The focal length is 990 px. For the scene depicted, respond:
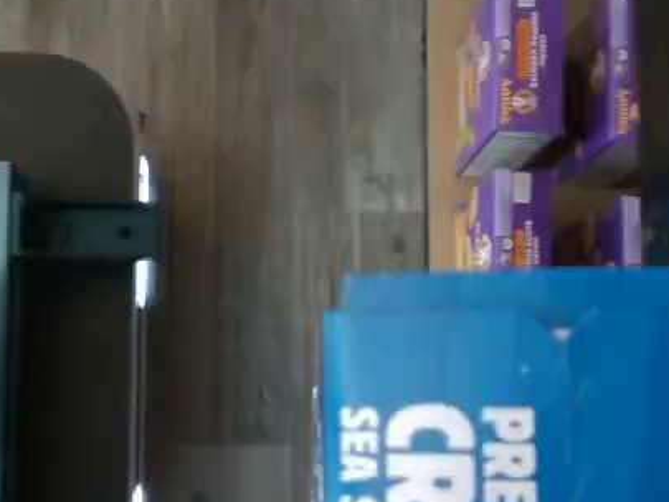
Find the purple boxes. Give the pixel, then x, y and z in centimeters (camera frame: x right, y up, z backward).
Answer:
(539, 78), at (16.9, 14.3, -82.3)

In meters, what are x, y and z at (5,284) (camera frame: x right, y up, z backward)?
(-0.213, -0.022, -0.650)

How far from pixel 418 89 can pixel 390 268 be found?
202 mm

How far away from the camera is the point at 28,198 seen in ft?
2.312

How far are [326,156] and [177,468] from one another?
366mm

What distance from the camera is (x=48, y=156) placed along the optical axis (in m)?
0.728

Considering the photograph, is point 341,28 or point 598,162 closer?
point 598,162

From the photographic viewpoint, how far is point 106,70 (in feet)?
3.563

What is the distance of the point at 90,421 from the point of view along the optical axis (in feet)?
2.337

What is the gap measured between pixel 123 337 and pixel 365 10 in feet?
1.783

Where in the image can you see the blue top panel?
(588, 441)

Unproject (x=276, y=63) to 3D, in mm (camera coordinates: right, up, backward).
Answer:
(-64, 207, -1097)

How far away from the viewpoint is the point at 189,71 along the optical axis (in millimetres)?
1090

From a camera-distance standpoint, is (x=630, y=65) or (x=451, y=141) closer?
(x=630, y=65)

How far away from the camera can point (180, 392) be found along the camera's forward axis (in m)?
1.046

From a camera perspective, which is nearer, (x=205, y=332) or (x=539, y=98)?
(x=539, y=98)

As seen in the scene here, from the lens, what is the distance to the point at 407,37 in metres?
1.109

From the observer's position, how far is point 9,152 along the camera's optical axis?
72.7cm

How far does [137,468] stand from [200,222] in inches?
14.85
